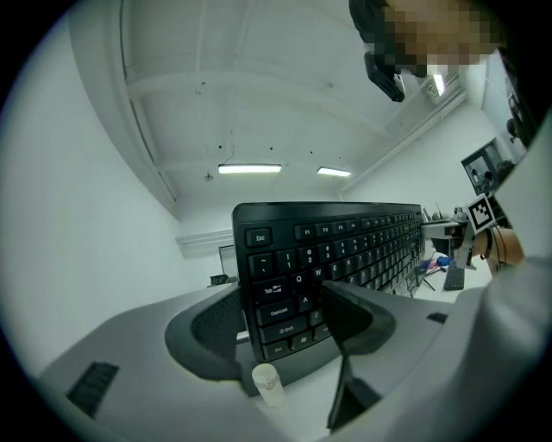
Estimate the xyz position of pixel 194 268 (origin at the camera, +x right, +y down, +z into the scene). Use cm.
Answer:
(-200.1, 110.6, 270.0)

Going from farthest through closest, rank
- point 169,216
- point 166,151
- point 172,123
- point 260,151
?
point 260,151, point 169,216, point 166,151, point 172,123

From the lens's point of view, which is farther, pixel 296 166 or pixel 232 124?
pixel 296 166

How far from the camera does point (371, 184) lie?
3.336 m

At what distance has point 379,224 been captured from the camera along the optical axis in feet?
0.471

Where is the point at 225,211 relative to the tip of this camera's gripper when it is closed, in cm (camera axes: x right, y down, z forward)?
(-133.8, -34.0, 301.9)

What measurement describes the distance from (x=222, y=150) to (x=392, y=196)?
4.263 metres

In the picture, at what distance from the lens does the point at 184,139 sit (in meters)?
1.725

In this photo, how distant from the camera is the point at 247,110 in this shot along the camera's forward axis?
65.99 inches

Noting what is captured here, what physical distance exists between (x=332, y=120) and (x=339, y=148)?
949mm

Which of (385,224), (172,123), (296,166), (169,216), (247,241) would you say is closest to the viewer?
(247,241)

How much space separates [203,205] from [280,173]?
7.000ft

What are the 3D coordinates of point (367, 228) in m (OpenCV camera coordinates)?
(0.105, 0.007, 0.136)

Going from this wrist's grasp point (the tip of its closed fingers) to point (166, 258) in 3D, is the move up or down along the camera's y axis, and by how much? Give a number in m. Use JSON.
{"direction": "down", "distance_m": 0.540}

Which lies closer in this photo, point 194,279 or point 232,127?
point 232,127

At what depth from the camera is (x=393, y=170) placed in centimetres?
267.7

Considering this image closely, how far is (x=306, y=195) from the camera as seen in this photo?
13.266ft

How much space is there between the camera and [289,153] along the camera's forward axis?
2.835m

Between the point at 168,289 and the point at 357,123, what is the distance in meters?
4.808

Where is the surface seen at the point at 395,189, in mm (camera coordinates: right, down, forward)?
(3104, -879, 2733)

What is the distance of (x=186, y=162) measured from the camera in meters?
2.097

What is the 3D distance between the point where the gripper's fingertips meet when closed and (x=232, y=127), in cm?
257.2

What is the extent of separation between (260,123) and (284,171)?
1.453 metres

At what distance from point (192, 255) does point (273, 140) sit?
10.409ft

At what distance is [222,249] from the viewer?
3.151 metres

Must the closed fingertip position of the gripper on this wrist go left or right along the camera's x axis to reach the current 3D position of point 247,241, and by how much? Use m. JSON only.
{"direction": "left", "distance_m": 0.032}

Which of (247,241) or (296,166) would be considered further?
(296,166)
